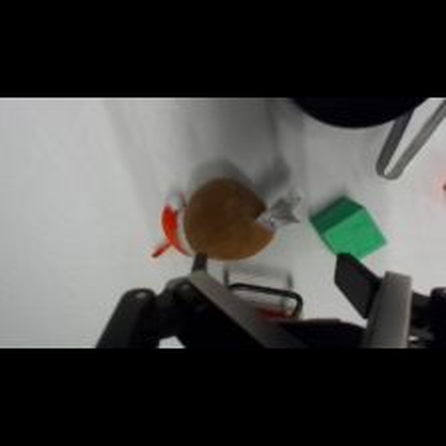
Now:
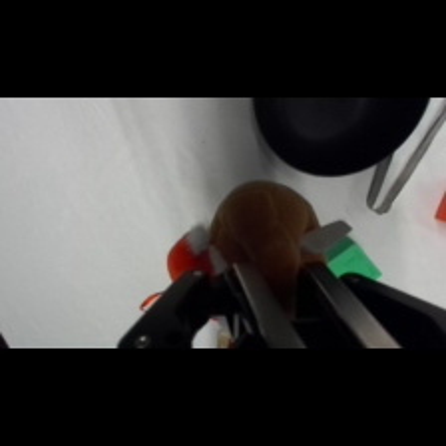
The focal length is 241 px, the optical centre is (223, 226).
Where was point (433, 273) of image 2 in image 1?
[431, 246]
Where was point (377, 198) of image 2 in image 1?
[389, 162]
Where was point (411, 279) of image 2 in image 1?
[409, 252]
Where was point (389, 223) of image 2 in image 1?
[396, 192]
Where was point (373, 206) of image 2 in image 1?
[383, 171]
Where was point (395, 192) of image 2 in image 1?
[408, 156]
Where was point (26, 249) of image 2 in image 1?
out of view
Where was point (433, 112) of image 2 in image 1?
out of view
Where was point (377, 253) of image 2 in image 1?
[379, 223]
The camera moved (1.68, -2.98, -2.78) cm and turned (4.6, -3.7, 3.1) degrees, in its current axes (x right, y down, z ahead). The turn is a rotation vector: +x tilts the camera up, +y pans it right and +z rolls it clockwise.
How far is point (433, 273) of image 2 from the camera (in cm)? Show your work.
Same point in image 1: (431, 246)
Lens distortion: small
Corrected for the turn = (431, 246) rotated by (-4.6, 3.7, -3.1) degrees = (463, 255)
Parallax in x = 463 - 433 = 30 px
Pixels from centre = 463 - 223 = 240 px
Depth = (focal length × move right - pixels from centre × move ahead) / parallax = (241 × 1.68 - 240 × (-2.78)) / 30 = (404.88 - (-667.2)) / 30 = 1072.08 / 30 = 35.7 cm
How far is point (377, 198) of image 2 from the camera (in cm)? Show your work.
Same point in image 1: (389, 162)
Lens distortion: small
Corrected for the turn = (389, 162) rotated by (-4.6, 3.7, -3.1) degrees = (406, 170)
Parallax in x = 406 - 377 = 29 px
Pixels from centre = 406 - 223 = 183 px
Depth = (focal length × move right - pixels from centre × move ahead) / parallax = (241 × 1.68 - 183 × (-2.78)) / 29 = (404.88 - (-508.74)) / 29 = 913.62 / 29 = 31.5 cm
